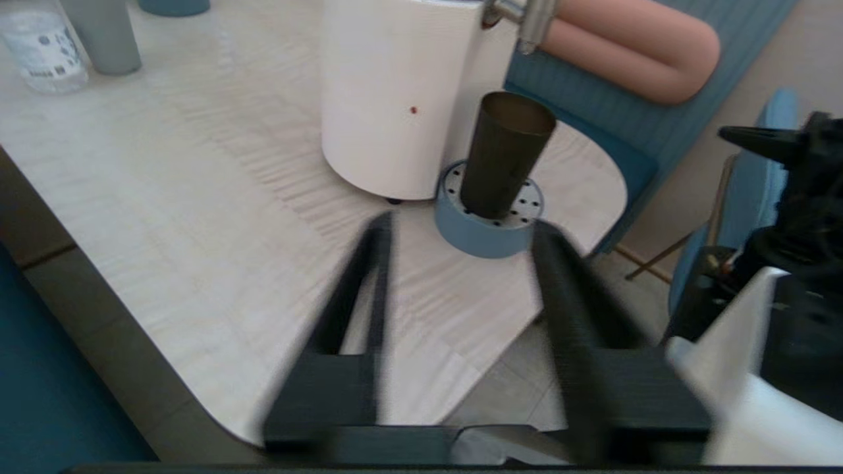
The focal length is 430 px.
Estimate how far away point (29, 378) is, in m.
0.601
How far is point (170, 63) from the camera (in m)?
0.676
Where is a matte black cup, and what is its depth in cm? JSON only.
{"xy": [522, 137], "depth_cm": 38.6}
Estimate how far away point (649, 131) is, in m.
1.250
